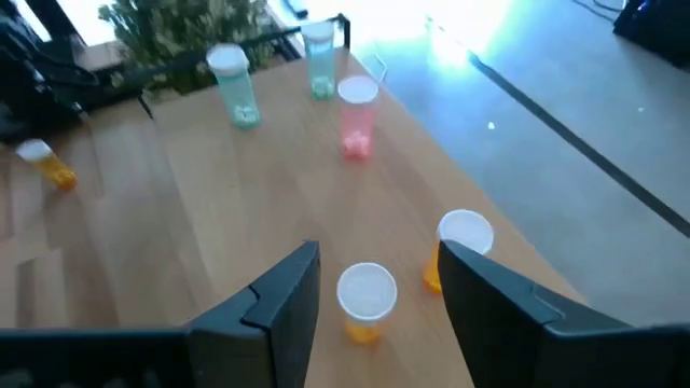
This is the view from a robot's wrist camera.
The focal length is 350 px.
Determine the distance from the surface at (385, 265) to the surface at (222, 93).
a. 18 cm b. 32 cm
a
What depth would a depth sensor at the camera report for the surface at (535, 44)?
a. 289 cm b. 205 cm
b
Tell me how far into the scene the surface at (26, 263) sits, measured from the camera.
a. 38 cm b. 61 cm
a
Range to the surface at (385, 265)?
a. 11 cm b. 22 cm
b
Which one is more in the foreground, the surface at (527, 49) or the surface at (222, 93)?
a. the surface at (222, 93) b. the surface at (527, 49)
a
